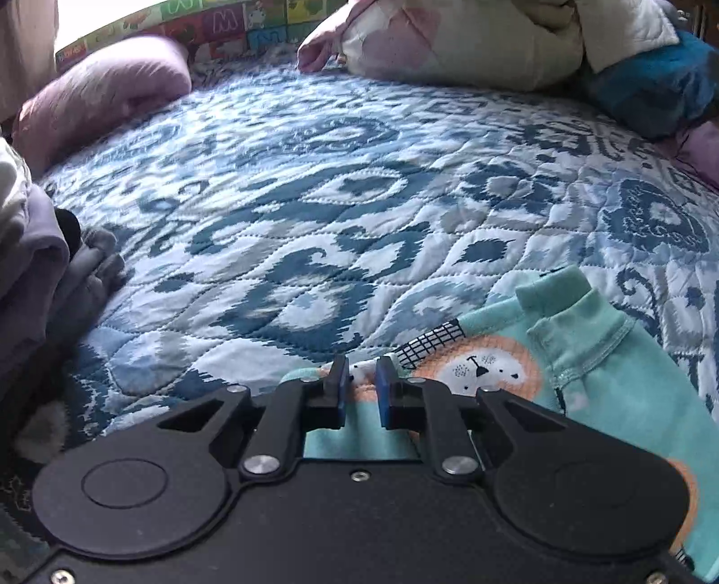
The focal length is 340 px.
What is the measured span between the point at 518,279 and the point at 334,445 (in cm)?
15.2

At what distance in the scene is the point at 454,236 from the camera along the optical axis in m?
0.231

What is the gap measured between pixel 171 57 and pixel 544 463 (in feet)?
3.699

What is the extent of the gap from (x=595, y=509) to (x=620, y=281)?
220mm

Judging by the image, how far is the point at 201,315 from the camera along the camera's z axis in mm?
187

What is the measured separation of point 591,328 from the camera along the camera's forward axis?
0.143 m

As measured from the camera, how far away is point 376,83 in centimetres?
63.3

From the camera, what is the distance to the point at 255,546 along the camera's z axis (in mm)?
40

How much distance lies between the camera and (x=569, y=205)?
0.265 m

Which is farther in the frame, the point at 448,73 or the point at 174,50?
the point at 174,50

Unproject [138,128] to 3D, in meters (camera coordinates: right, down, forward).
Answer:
(-0.531, -0.383, 0.600)

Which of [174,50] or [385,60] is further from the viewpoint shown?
[174,50]

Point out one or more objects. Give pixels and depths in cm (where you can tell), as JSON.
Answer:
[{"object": "blue-and-white patterned quilted bedspread", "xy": [314, 216], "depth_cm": 25.2}, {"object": "mauve pillow", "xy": [98, 86]}]

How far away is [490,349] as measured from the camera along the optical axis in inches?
6.16

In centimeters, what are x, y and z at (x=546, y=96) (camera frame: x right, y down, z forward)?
(41.2, -42.9, 57.2)

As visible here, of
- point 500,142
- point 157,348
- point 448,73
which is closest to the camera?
point 157,348

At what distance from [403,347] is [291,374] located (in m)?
0.057

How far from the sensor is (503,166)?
311 mm
